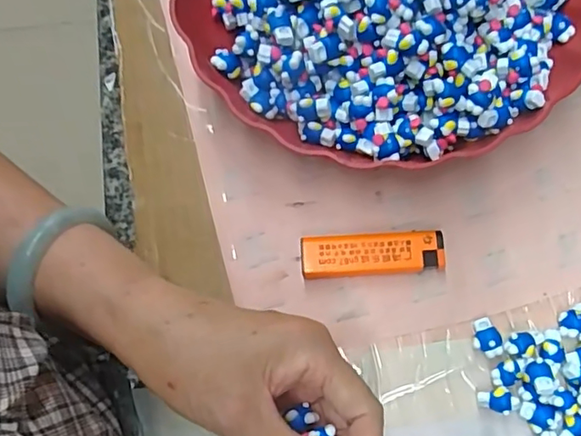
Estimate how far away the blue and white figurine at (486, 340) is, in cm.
30.2
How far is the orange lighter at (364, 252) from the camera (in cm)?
30.8
